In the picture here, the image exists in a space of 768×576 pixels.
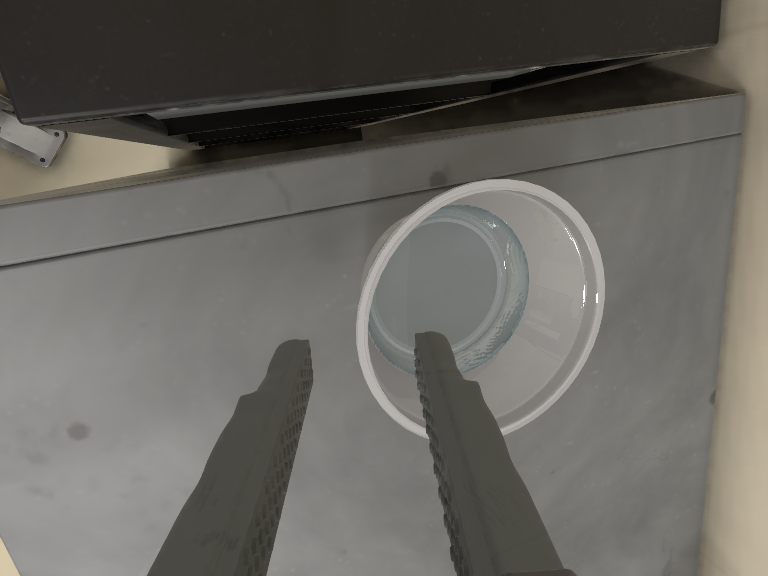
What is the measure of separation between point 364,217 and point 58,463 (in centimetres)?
18.5

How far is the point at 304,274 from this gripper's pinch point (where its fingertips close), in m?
0.077

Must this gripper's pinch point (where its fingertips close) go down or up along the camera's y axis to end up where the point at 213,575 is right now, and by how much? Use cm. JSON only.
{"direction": "down", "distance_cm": 2.1}

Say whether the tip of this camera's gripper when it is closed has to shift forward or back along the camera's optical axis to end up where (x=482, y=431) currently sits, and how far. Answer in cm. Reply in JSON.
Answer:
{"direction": "back", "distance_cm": 6.2}

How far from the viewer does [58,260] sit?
19.5 cm

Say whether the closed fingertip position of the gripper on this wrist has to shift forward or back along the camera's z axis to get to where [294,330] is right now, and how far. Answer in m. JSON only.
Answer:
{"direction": "forward", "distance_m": 0.068}

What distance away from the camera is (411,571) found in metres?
0.302

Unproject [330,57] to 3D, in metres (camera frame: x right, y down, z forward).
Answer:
(-0.026, -0.112, 0.225)

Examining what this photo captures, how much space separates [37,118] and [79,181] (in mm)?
910

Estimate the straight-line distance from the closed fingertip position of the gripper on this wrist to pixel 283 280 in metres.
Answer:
0.078

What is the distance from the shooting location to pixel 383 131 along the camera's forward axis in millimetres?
950

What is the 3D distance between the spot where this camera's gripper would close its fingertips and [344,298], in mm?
75

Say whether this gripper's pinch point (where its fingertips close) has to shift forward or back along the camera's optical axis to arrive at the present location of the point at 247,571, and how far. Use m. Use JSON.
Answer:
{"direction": "back", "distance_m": 0.086}

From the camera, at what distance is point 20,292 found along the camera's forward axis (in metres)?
0.193

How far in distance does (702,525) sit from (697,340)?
0.596 ft

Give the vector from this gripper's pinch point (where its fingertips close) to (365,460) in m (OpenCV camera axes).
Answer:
(-0.003, 0.075, 0.102)

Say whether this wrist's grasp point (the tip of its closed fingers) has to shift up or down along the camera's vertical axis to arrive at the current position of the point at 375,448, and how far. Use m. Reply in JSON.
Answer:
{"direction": "down", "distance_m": 0.068}

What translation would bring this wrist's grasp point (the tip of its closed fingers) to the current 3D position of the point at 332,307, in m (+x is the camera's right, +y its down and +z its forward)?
(-0.019, -0.015, 0.071)

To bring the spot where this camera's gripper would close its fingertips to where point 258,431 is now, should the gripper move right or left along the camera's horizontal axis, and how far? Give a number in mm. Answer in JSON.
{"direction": "left", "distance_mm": 22}

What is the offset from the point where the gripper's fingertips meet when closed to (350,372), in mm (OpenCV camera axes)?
(-11, 21, 84)
